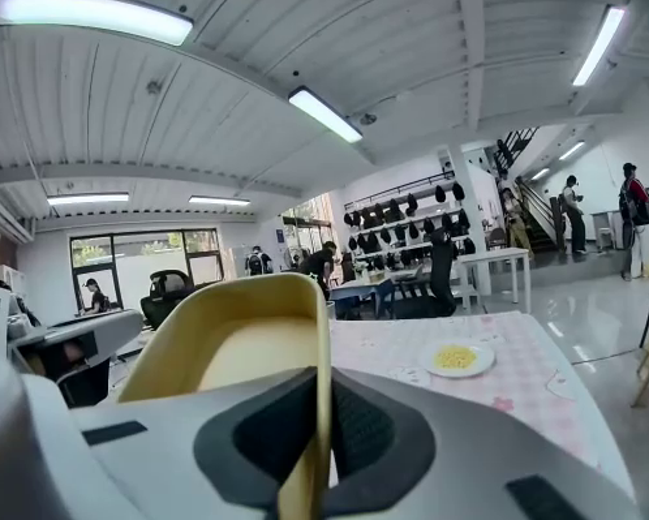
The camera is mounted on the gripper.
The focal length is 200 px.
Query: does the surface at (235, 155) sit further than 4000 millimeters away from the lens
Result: nope
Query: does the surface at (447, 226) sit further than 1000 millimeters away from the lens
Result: yep
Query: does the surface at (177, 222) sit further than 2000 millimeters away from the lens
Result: yep
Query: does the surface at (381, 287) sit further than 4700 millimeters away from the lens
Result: nope
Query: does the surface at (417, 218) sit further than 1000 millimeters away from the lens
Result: yep
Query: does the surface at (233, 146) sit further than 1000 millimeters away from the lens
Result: yep
